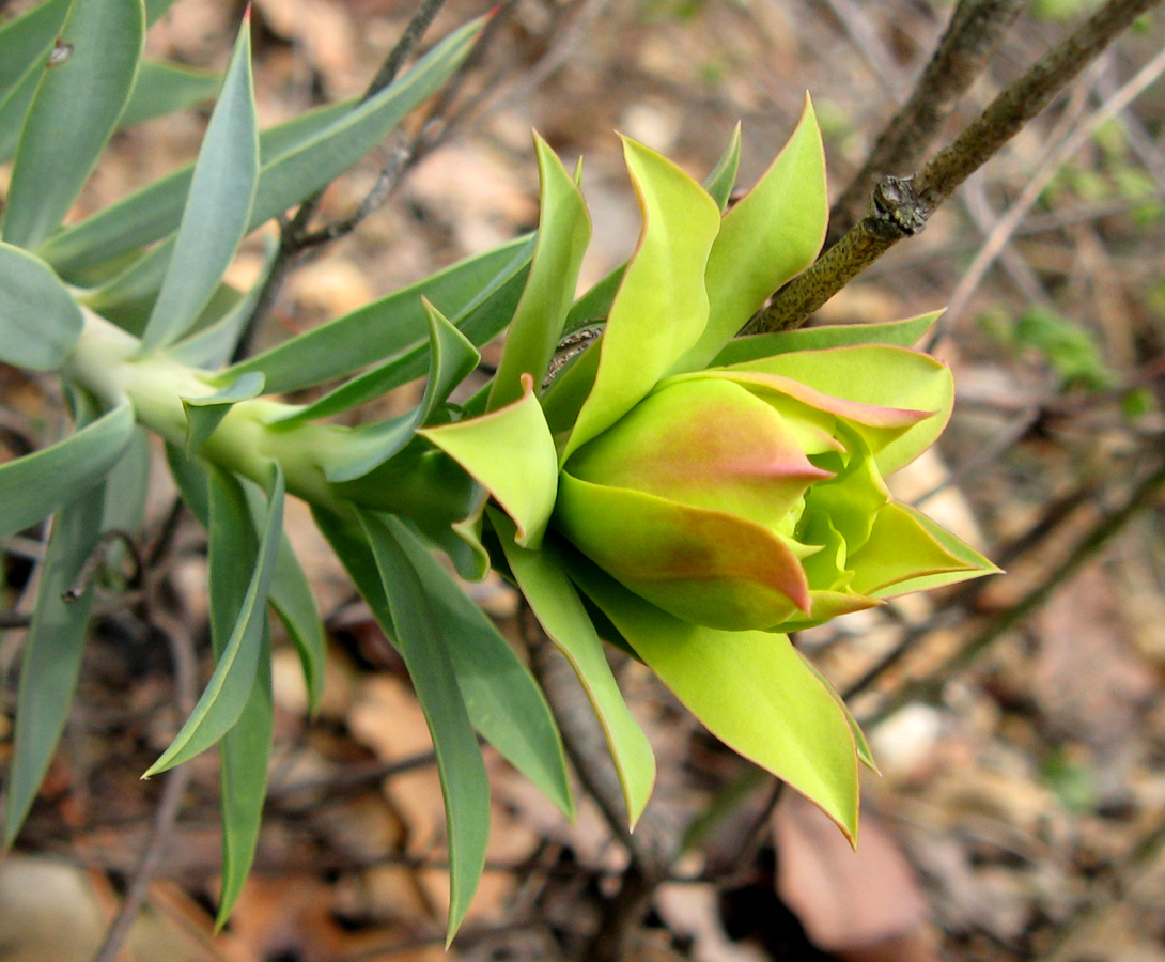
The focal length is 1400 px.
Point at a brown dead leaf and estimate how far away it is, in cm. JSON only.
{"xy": [847, 885], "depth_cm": 29.5}
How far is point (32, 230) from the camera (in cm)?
17.1
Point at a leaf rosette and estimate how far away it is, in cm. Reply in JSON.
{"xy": [712, 463], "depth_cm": 13.1}
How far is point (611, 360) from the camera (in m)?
0.133
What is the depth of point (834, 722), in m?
0.139
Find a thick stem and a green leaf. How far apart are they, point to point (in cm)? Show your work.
Thick stem: at (232, 434), depth ≈ 16.1 cm
Green leaf: at (258, 702), depth ≈ 16.9 cm
Difference in the image plane ≈ 3.2 cm
Depth difference = 16.9 - 16.1 = 0.8 cm
Straight-line distance = √(difference in the image plane² + depth difference²) = √(3.2² + 0.8²) = 3.3 cm
